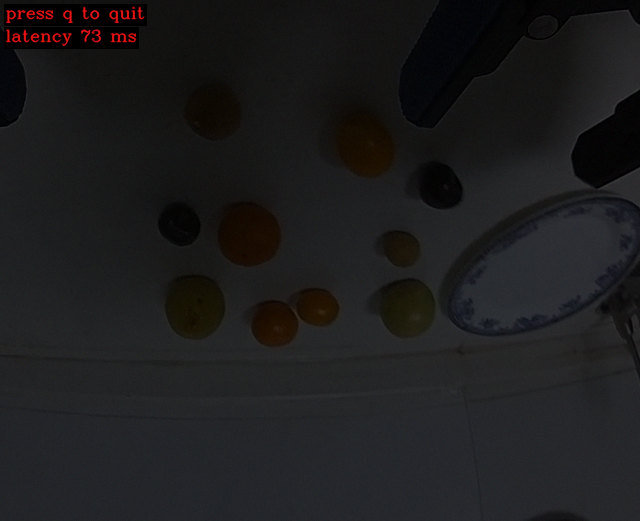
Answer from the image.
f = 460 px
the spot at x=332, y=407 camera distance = 490 mm
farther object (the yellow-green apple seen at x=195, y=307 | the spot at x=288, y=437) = The spot at x=288, y=437
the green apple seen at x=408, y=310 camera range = 374 mm
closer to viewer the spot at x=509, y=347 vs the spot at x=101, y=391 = The spot at x=101, y=391
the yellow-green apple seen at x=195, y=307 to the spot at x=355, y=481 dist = 265 mm
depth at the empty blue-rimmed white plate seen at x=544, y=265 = 398 mm
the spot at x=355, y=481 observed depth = 444 mm
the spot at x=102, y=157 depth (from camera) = 246 mm
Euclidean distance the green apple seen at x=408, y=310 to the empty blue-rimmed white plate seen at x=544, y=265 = 149 mm
